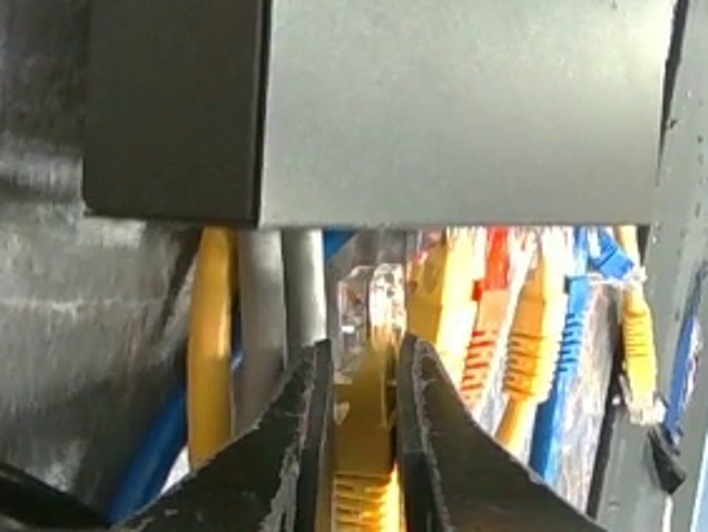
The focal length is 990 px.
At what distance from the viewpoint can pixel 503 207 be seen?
0.152 metres

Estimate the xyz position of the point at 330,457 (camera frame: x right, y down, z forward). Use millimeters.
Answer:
(-3, 24, 125)

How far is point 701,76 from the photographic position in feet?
1.176

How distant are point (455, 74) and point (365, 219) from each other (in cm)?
3.0

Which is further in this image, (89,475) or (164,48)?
(89,475)

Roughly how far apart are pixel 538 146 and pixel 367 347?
49 mm

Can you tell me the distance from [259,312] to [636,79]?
0.108 metres

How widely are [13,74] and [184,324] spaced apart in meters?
0.047

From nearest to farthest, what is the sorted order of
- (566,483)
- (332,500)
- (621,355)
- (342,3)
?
1. (342,3)
2. (332,500)
3. (566,483)
4. (621,355)

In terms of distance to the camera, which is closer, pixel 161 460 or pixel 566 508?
pixel 566 508

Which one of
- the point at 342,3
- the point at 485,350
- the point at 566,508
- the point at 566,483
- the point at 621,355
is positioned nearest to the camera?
the point at 566,508

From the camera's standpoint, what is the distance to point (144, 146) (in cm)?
10.7

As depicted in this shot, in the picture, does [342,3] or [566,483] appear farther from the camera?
[566,483]

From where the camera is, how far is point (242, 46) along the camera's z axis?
0.100 metres

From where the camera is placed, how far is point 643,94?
21.5 centimetres

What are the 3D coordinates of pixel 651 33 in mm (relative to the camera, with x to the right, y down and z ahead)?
(66, -51, 215)

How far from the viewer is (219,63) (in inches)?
3.99

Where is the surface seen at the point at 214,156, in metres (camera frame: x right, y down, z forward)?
(-0.014, -0.011, 0.102)

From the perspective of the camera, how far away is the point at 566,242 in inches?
8.16

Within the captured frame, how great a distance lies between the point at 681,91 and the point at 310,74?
0.270 m

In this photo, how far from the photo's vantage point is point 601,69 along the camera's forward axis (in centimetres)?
18.8

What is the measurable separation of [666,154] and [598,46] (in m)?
0.165

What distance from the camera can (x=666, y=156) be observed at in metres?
0.339
